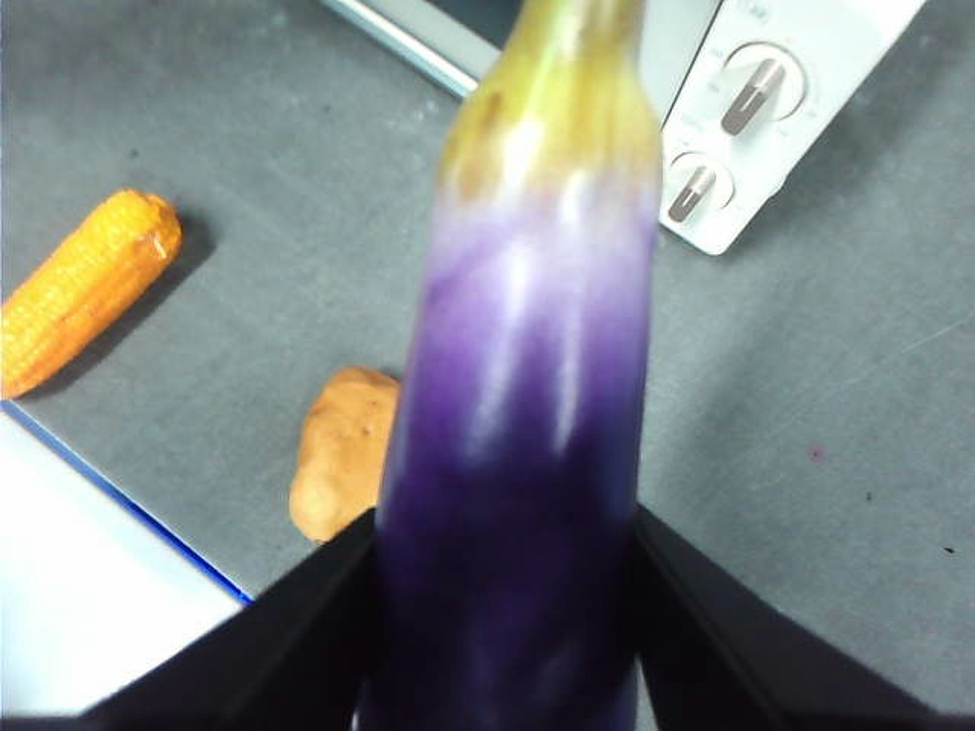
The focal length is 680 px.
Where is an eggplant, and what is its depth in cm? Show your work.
Location: (526, 428)
Edge pixels: (408, 361), (644, 372)
Size in pixels = sqrt((644 - 408)^2 + (372 - 361)^2) = 236 px
Physical size: about 3.8 cm
Distance from the camera = focal length * physical size / size in pixels = 680 * 3.8 / 236 = 10.9 cm
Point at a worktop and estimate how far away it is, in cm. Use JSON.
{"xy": [792, 459], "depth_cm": 40.4}
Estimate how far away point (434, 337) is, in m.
0.11
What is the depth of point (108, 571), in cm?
35.3
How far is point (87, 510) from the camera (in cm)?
36.2
